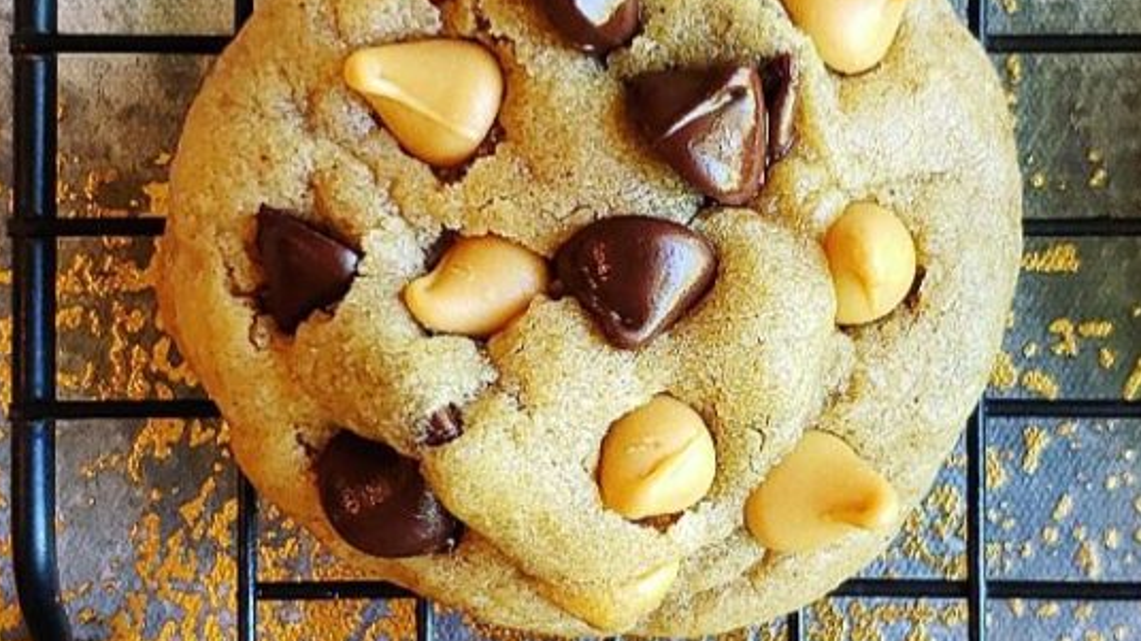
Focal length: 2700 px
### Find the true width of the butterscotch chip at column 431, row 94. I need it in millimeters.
10 mm

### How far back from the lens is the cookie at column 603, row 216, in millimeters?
227 mm

